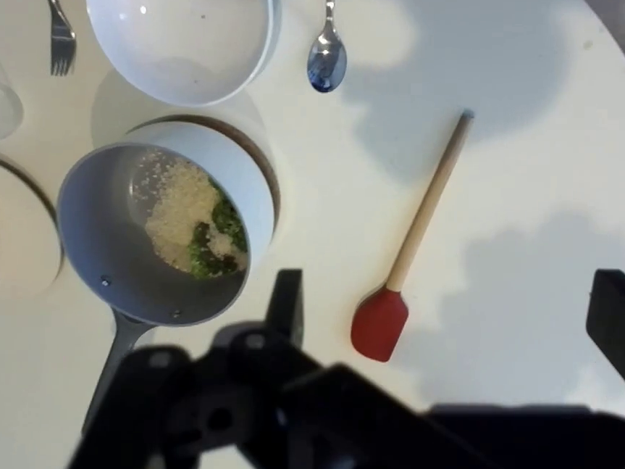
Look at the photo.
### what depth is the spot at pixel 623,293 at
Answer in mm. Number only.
137

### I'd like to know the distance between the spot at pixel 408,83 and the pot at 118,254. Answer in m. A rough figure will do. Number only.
0.37

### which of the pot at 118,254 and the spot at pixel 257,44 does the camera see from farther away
pot at 118,254

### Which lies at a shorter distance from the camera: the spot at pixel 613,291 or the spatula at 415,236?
spot at pixel 613,291

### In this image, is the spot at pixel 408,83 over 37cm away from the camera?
yep

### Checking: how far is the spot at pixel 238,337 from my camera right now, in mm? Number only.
119

